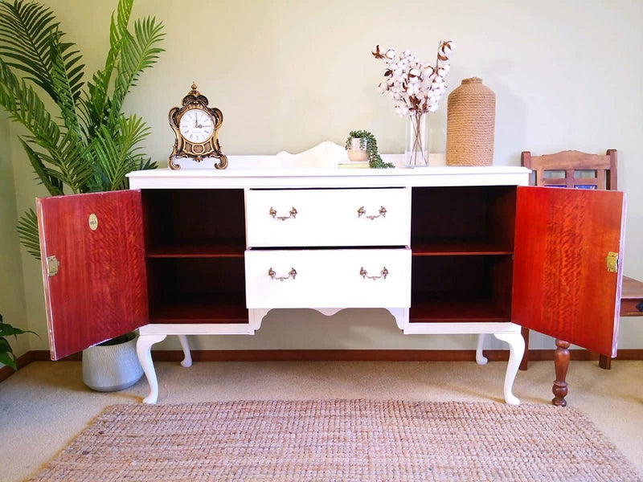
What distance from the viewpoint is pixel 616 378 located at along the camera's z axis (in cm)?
207

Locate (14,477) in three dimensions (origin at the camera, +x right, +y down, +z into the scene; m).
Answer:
(-0.93, 0.72, 1.48)

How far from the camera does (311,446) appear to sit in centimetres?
159

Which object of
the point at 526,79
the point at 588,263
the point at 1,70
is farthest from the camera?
the point at 526,79

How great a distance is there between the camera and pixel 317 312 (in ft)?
7.43

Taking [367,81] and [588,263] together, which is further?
[367,81]

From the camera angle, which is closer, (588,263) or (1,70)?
(588,263)

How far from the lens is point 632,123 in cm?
213

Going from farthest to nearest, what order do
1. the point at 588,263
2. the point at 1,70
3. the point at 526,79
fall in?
the point at 526,79 → the point at 1,70 → the point at 588,263

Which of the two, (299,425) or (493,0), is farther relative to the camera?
(493,0)

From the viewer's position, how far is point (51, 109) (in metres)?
2.18

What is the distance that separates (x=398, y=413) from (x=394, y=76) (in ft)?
4.11

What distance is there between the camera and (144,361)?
72.9 inches

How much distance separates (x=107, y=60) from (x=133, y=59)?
0.34 feet

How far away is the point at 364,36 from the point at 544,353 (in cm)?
165

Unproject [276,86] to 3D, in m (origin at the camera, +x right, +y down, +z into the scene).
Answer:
(-0.20, -0.68, 2.14)

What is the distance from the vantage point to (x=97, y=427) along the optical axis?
1721 millimetres

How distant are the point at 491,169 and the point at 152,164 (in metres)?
1.39

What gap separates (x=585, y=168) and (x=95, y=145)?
1990 millimetres

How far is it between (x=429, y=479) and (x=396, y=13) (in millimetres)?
1797

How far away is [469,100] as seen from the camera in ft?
6.25

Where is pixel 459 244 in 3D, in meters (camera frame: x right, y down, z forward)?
(0.54, 0.01, 1.92)

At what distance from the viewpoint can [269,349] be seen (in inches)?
90.6
